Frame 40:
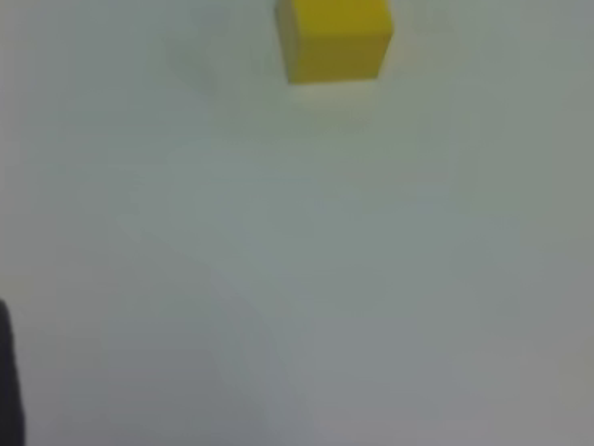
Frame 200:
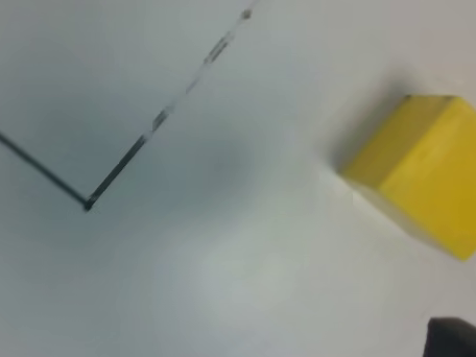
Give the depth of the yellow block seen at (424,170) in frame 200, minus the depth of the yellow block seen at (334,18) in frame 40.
-15.5 centimetres

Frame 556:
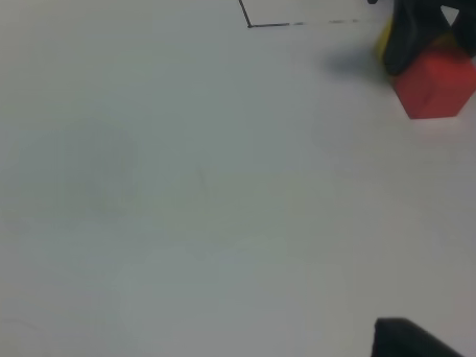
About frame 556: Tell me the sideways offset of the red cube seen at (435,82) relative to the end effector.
Right: 19.8 centimetres

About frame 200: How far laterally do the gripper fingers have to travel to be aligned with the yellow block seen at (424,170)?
Right: 9.4 centimetres

